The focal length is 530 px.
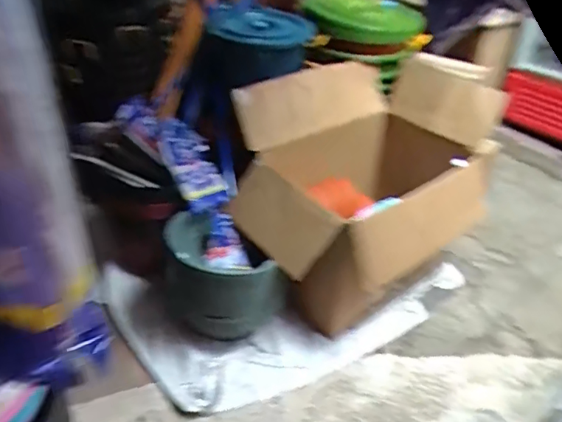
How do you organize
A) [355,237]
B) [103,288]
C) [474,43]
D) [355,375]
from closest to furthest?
[355,237] < [355,375] < [103,288] < [474,43]

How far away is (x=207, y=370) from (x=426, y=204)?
0.86 m

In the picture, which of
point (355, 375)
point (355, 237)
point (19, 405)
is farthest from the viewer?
point (355, 375)

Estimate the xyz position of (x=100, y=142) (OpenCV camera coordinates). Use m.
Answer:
(-0.568, -0.215, 1.682)

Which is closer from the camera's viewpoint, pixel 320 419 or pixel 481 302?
pixel 320 419

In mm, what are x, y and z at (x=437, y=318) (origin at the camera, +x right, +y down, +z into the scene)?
(549, 376, 1872)

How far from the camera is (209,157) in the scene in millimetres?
1743

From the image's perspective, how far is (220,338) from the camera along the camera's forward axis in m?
1.69

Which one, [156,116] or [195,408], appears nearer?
[195,408]

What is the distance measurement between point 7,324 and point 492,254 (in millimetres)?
2091

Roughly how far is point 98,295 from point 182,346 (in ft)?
1.12

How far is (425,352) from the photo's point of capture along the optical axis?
179.7 cm

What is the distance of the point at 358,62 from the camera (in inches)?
72.23

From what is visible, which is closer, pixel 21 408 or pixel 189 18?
pixel 21 408

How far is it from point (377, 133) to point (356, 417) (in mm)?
1064

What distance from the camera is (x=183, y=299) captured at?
1663mm

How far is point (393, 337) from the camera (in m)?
1.80

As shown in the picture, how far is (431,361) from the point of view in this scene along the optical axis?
1.76 metres

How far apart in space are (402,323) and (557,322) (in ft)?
1.81

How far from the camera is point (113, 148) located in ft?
5.63

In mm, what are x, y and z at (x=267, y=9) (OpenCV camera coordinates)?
(-52, -767, 2039)

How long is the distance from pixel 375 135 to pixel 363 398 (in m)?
0.99

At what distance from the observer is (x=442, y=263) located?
6.545 feet
